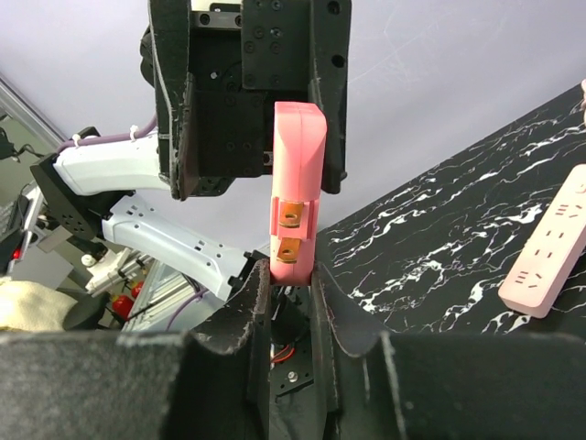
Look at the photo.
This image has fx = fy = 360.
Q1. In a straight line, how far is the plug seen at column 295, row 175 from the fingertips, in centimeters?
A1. It measures 5.1 centimeters.

